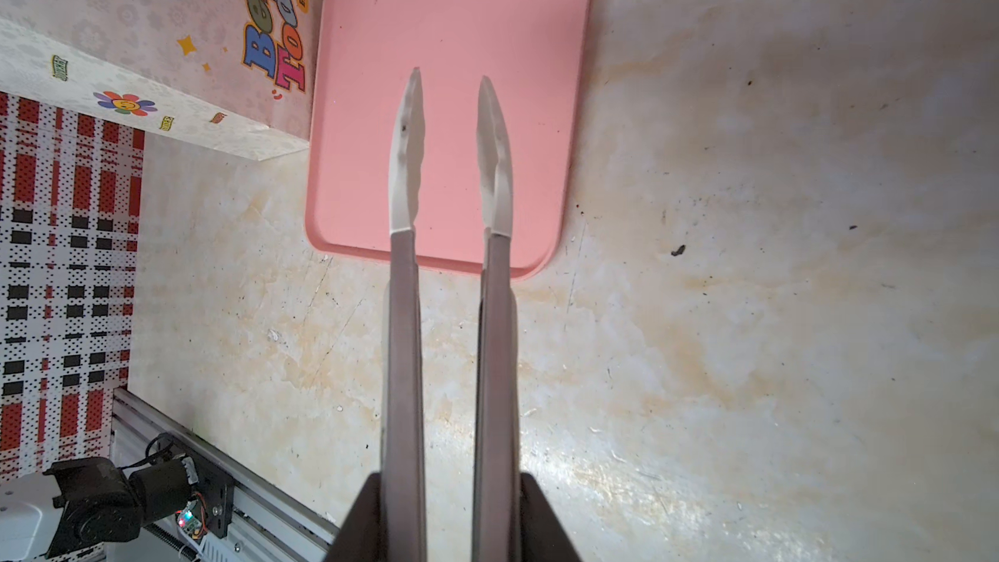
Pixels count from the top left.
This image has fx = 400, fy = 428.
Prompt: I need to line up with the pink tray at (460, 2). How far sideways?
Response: right by 0.7 inches

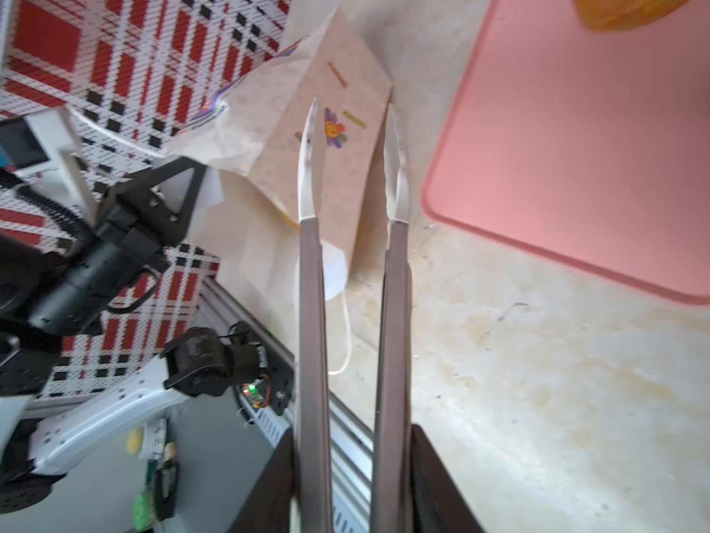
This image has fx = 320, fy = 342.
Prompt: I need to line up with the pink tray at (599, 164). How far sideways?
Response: right by 8.4 inches

